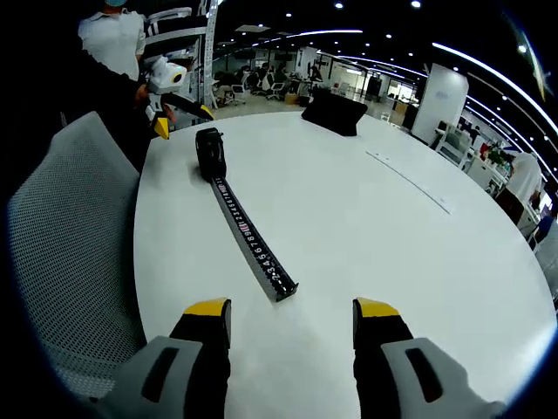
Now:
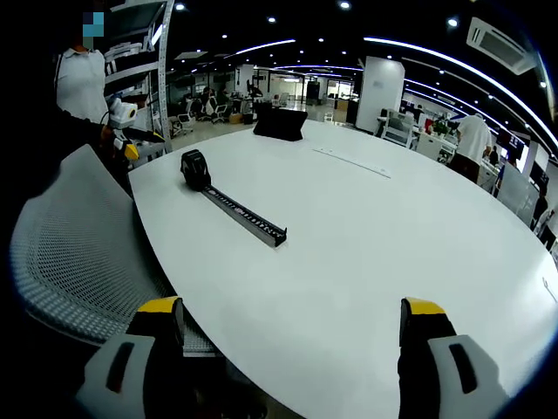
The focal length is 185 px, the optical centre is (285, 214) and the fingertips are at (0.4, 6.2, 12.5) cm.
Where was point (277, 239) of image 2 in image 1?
[280, 292]
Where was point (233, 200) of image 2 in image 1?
[242, 208]
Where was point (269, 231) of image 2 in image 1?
[274, 277]
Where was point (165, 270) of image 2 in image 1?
[135, 284]
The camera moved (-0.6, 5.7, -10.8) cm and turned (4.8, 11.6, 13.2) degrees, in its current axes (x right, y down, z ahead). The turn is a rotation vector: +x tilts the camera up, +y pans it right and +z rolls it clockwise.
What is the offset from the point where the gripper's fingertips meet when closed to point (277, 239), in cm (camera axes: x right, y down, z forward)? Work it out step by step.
In image 1: (280, 292)
Lens distortion: small
Corrected for the turn = (280, 292) rotated by (-4.8, -11.6, -13.2) degrees = (262, 316)
Disparity in y = 316 − 239 = 77 px
Pixels from centre = 316 − 214 = 102 px
Depth = (focal length × move down − pixels from centre × move ahead) ÷ disparity = (185 × 5.7 − 102 × (-10.8)) ÷ 77 = (1054.5 − (-1101.6)) ÷ 77 = 2156.1 ÷ 77 = 28.0 cm
Right of the camera = (x − centre x) × depth ÷ focal length = (277 − 285) × 28.0 ÷ 185 = -1.2 cm
Down from the camera = (y − centre y) × depth ÷ focal length = (239 − 214) × 28.0 ÷ 185 = 3.8 cm
Offset = (right, down, depth) − fingertips = (-1.2, 3.8, 28.0) − (0.4, 6.2, 12.5) = (-1.6, -2.4, 15.5) cm
Between the fingers? no
